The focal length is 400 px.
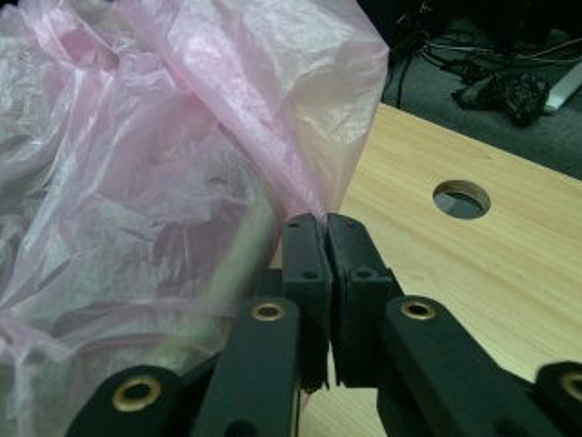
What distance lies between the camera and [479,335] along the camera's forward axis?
0.904 feet

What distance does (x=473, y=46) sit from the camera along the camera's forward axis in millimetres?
1720

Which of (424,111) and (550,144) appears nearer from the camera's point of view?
(550,144)

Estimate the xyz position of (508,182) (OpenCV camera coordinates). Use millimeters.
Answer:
(201, -33, 366)

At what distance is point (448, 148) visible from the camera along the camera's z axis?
1.325 ft

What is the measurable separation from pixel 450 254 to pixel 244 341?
0.29 m

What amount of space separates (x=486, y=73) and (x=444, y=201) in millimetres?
1426

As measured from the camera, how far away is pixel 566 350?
0.866 ft

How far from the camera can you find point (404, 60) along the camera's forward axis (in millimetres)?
1723

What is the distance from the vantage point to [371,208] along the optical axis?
360mm

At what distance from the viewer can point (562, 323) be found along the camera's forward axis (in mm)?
276

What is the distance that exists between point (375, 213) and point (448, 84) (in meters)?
1.46

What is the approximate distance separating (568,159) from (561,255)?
3.933ft

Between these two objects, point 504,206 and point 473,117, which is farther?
point 473,117

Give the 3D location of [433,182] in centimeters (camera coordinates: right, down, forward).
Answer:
(13.5, -3.4, 37.4)

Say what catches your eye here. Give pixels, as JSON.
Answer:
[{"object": "pink bag", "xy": [130, 173]}]

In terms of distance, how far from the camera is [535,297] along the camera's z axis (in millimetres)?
291

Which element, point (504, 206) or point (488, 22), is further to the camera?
point (488, 22)
